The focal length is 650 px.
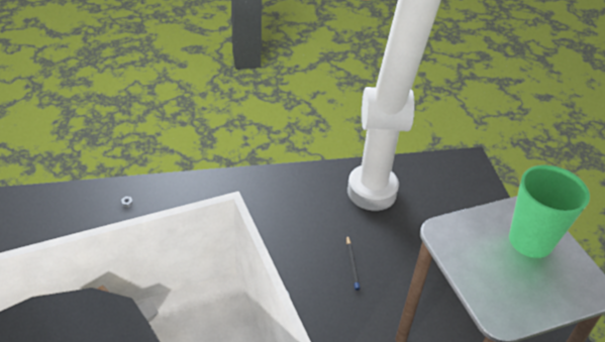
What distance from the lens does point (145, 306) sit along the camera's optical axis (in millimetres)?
889

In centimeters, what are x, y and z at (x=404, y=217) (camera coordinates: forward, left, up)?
(111.9, -17.4, -7.9)

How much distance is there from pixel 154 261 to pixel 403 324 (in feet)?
1.183

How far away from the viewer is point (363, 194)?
3.629 feet

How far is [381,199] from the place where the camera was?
43.45 inches

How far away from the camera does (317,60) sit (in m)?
2.582

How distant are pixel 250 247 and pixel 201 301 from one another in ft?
0.525

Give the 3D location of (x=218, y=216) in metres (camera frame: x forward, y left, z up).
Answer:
(0.909, 0.118, -0.064)

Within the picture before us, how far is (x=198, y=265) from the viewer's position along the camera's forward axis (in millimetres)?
966

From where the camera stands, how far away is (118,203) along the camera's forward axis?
1.105m

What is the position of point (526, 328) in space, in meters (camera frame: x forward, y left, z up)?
(0.687, -0.233, -0.164)

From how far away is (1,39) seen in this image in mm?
2570

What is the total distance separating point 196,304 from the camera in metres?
0.967

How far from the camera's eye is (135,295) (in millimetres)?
954

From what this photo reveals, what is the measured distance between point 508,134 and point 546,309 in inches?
66.79

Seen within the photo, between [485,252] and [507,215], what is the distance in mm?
71
